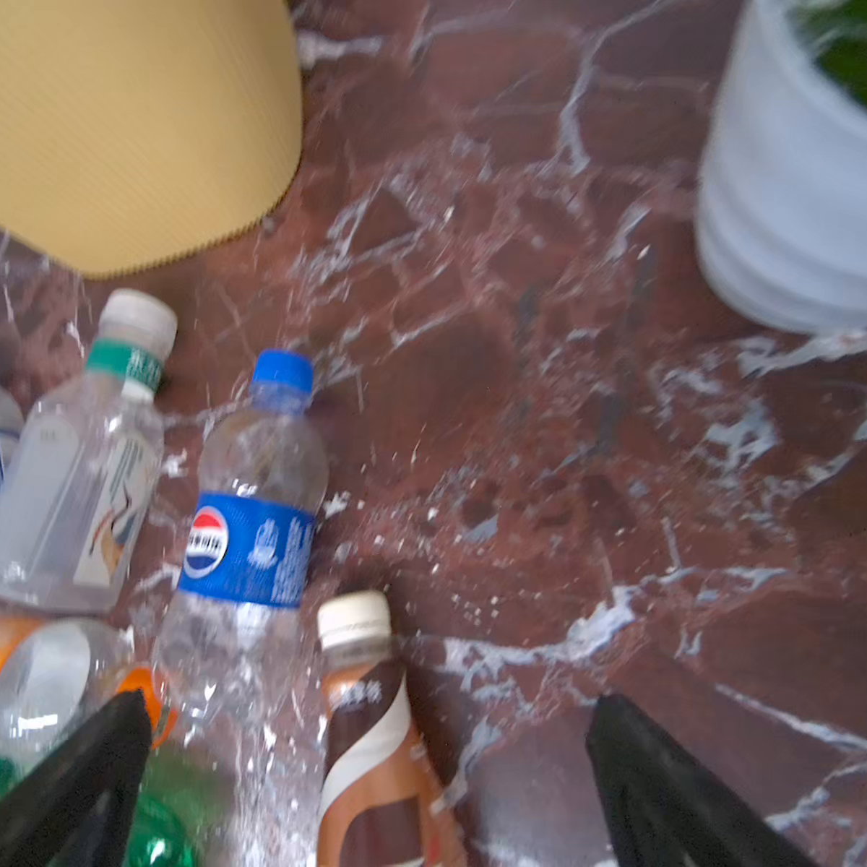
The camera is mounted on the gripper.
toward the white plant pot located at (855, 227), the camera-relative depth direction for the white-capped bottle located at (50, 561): closer
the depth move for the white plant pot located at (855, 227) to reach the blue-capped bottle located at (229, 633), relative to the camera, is farther
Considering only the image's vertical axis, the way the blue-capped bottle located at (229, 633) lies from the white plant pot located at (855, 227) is down.
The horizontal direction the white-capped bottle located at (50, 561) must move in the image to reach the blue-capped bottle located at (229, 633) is right.
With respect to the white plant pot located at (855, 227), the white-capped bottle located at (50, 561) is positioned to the left in the frame.
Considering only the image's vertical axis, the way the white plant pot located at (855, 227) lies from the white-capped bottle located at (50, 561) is up.
